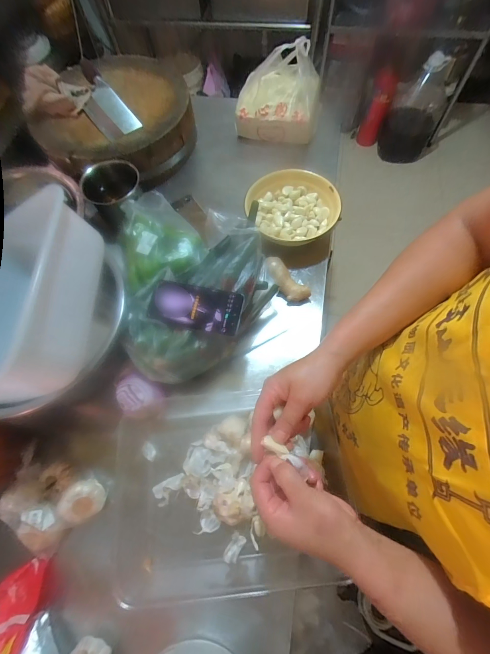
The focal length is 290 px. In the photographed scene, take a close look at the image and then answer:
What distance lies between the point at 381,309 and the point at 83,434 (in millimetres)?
593

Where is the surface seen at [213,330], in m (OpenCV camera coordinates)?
(-0.051, 0.005, 0.469)

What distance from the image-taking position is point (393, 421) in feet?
0.955

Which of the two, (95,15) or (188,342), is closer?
(188,342)

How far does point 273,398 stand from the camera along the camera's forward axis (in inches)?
12.51

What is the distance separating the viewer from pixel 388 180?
1.672 metres

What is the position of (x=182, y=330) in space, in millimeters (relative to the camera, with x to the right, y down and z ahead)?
(-103, 6, 475)

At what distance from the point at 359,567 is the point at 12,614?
19.44 inches

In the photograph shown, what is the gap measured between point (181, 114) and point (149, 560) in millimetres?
915

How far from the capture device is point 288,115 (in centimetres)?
75.3

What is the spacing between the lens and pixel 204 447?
1.630ft

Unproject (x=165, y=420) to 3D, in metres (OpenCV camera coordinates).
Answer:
(-0.144, 0.169, 0.524)

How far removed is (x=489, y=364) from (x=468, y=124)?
2.449 metres

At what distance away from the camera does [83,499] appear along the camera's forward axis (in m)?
0.449

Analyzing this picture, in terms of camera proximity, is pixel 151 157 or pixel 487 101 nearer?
pixel 151 157

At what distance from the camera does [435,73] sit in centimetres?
144.9

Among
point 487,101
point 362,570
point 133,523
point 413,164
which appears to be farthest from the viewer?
point 487,101

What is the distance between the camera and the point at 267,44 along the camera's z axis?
1.691 metres

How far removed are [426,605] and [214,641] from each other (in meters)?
0.323

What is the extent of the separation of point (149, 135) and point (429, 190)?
63.55 inches

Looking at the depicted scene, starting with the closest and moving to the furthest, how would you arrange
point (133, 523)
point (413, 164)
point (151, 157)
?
point (133, 523) < point (151, 157) < point (413, 164)

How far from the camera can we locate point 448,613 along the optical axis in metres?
0.239

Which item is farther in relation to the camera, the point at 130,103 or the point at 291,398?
the point at 130,103
